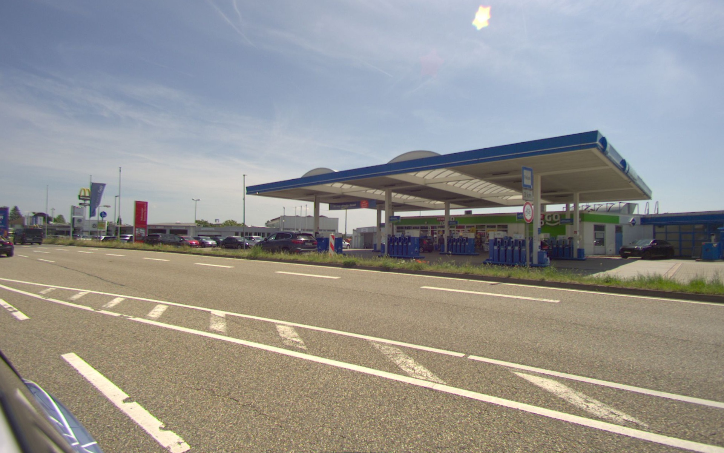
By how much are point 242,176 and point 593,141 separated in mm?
34145

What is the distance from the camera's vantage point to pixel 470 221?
3987 cm

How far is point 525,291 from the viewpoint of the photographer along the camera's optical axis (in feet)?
27.6

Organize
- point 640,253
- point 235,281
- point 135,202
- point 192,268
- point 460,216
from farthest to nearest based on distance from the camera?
1. point 460,216
2. point 135,202
3. point 640,253
4. point 192,268
5. point 235,281

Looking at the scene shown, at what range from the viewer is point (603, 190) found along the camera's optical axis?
88.5 feet

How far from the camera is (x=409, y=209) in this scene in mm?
44362

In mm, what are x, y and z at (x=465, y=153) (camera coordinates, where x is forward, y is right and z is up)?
(18625, 5397, 3430)

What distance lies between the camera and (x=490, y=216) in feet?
126

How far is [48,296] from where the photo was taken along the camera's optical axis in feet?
28.1

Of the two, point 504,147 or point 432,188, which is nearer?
point 504,147

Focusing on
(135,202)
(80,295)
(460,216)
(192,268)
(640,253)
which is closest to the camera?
(80,295)

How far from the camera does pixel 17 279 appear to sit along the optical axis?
1180 cm

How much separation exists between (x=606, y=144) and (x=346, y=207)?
1950 centimetres

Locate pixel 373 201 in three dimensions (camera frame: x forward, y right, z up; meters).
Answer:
(29.32, 1.35, 1.83)

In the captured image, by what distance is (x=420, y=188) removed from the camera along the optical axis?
28.0 meters

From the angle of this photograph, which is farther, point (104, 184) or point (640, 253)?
point (104, 184)

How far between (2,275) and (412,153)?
1833 cm

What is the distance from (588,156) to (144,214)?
35407mm

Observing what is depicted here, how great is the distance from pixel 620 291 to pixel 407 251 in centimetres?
1820

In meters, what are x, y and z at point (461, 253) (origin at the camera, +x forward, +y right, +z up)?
(32.56, 9.07, -2.34)

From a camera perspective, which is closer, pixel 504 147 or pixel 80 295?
pixel 80 295

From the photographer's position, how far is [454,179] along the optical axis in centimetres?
2418

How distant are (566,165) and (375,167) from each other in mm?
10148
